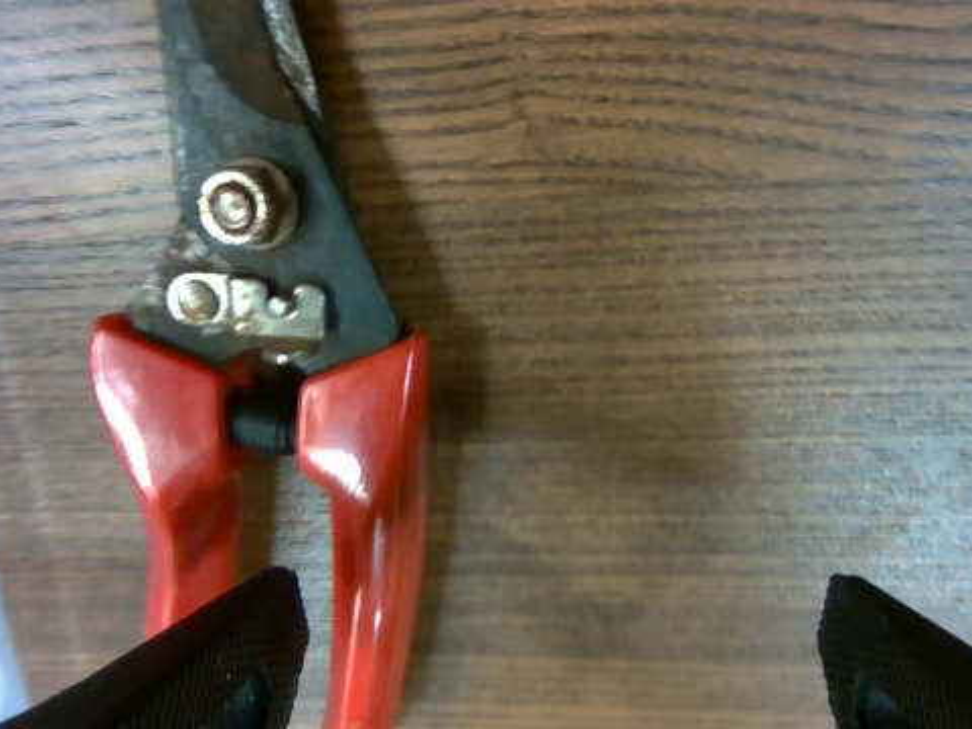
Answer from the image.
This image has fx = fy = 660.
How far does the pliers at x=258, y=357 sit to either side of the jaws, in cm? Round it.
5 to the left
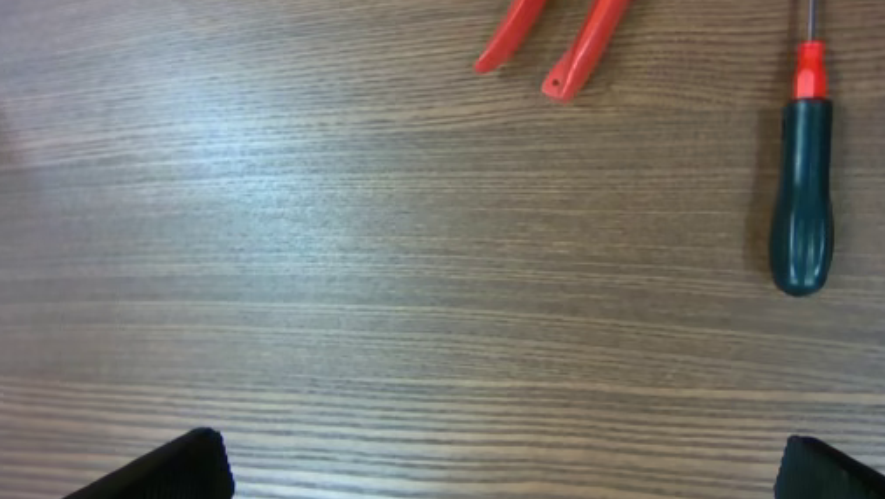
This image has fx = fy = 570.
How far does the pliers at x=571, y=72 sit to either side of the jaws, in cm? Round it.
3 to the right
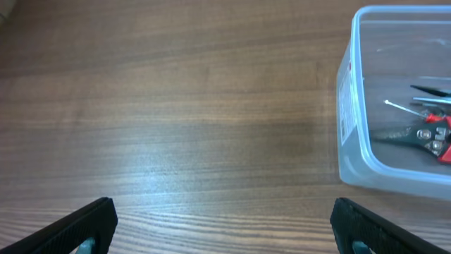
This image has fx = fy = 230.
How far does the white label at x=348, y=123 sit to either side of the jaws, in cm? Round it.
13 to the right
